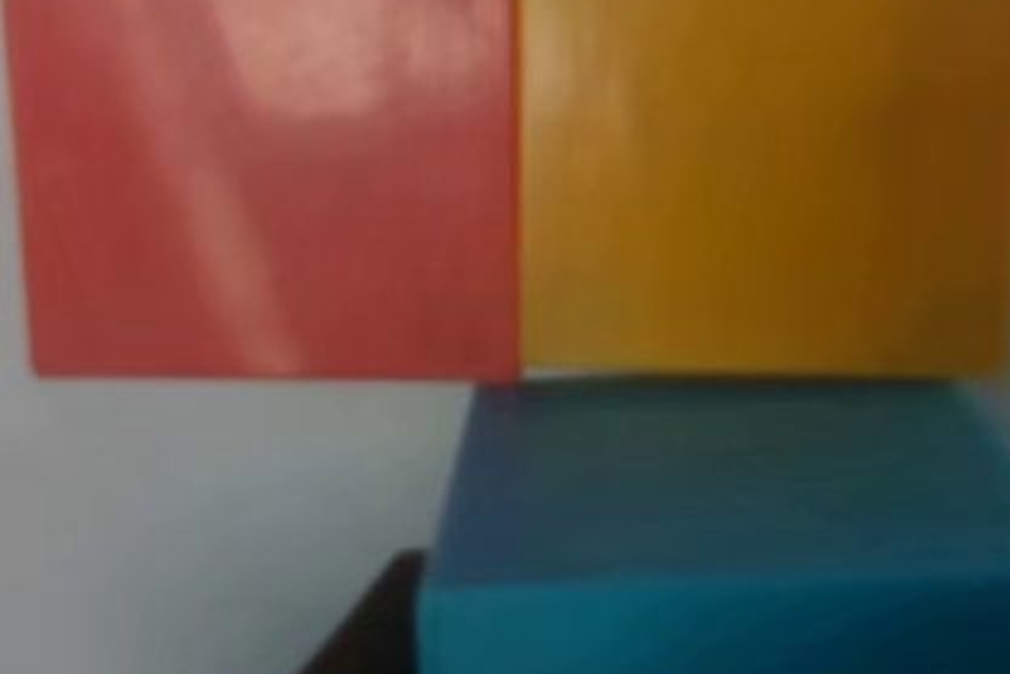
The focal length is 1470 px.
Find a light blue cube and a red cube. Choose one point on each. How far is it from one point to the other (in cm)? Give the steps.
Light blue cube: at (756, 597), depth ~ 10.1 cm
Red cube: at (267, 122), depth ~ 12.3 cm
Difference across the image ~ 5.2 cm
Depth difference = 12.3 - 10.1 = 2.2 cm
Straight-line distance = sqrt(difference across the image**2 + depth difference**2) = sqrt(5.2**2 + 2.2**2) = 5.6 cm
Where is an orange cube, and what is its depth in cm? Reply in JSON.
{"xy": [776, 117], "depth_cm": 12.1}
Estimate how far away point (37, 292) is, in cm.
12.5
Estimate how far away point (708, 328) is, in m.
0.124
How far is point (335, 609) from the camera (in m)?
0.167
